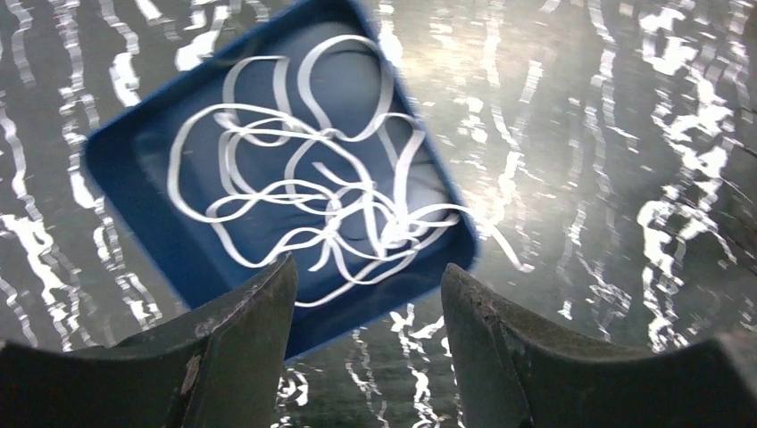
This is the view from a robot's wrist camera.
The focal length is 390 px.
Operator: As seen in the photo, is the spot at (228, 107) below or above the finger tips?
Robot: Above
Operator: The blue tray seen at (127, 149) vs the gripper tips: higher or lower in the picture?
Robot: Higher
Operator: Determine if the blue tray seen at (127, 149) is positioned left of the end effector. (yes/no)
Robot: Yes
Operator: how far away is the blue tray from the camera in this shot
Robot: About 10.3 in
